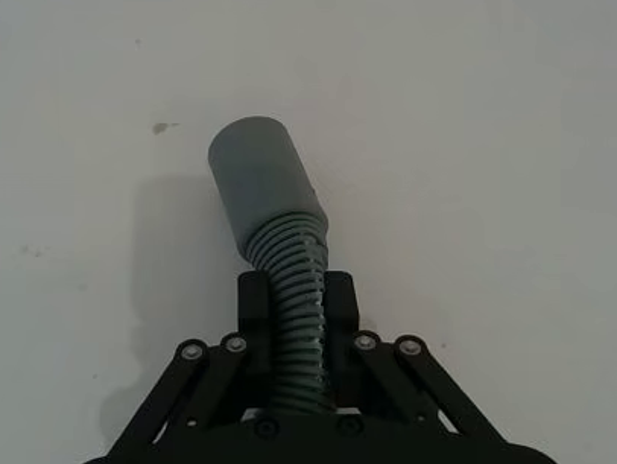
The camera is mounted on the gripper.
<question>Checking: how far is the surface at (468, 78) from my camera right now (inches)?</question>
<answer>About 9.7 inches</answer>
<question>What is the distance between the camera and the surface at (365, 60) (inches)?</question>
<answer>About 9.8 inches</answer>
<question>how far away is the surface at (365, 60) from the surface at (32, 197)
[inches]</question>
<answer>About 5.6 inches</answer>
